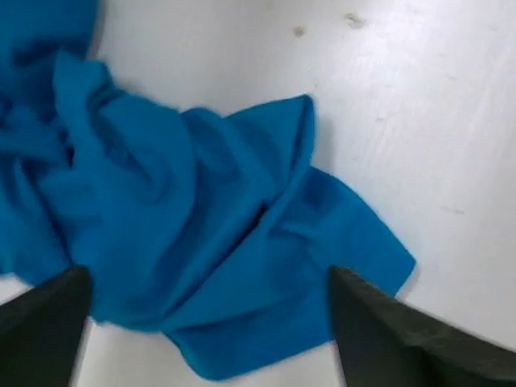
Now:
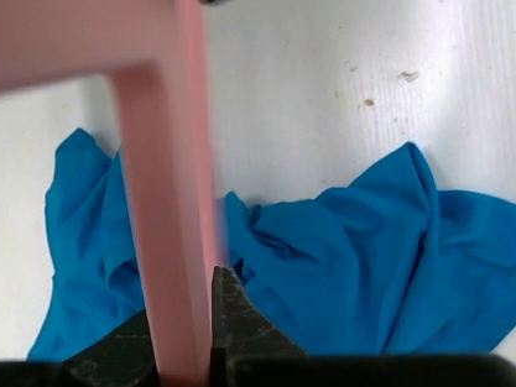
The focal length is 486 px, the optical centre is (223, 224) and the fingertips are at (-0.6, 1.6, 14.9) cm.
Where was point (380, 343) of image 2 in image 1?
[172, 301]
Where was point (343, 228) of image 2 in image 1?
[194, 158]
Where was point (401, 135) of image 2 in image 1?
[312, 85]
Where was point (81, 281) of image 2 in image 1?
out of view
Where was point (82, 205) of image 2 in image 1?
out of view
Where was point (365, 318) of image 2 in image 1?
[168, 267]
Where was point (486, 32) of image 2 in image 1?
[462, 12]
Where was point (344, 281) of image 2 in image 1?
[169, 217]
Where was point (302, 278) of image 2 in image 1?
[128, 193]
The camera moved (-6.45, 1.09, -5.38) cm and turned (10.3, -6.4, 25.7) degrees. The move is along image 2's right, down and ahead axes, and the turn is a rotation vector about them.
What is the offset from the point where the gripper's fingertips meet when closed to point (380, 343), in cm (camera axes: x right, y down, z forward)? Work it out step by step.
In image 1: (172, 301)
Lens distortion: small
Without the rotation = (172, 301) rotated by (-10.3, 6.4, -25.7) degrees = (284, 394)
Parallax in x = 284 − 380 = -96 px
Pixels from centre = 284 − 223 = 61 px
Depth = (focal length × move right − pixels from centre × move ahead) / parallax = (486 × (-6.45) − 61 × (-5.38)) / (-96) = (-3134.7 − (-328.18)) / (-96) = -2806.52 / (-96) = 29.2 cm
Right of the camera = (x − centre x) × depth / focal length = (380 − 223) × 29.2 / 486 = 9.4 cm
Down from the camera = (y − centre y) × depth / focal length = (343 − 224) × 29.2 / 486 = 7.1 cm
From the fingertips = (right, down, depth) − fingertips = (9.4, 7.1, 29.2) − (-0.6, 1.6, 14.9) = (10.0, 5.5, 14.3) cm
Would the fingertips close on that exact spot? no
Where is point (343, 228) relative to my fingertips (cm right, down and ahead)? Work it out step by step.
In image 1: (194, 158)
Lens distortion: small
Without the rotation = (194, 158) rotated by (-10.3, 6.4, -25.7) degrees = (240, 250)
Parallax in x = 240 − 343 = -103 px
Pixels from centre = 240 − 223 = 17 px
Depth = (focal length × move right − pixels from centre × move ahead) / parallax = (486 × (-6.45) − 17 × (-5.38)) / (-103) = (-3134.7 − (-91.46)) / (-103) = -3043.24 / (-103) = 29.5 cm
Right of the camera = (x − centre x) × depth / focal length = (343 − 223) × 29.5 / 486 = 7.3 cm
Down from the camera = (y − centre y) × depth / focal length = (228 − 224) × 29.5 / 486 = 0.2 cm
From the fingertips = (right, down, depth) − fingertips = (7.3, 0.2, 29.5) − (-0.6, 1.6, 14.9) = (7.9, -1.4, 14.6) cm
Would the fingertips close on that exact spot? no
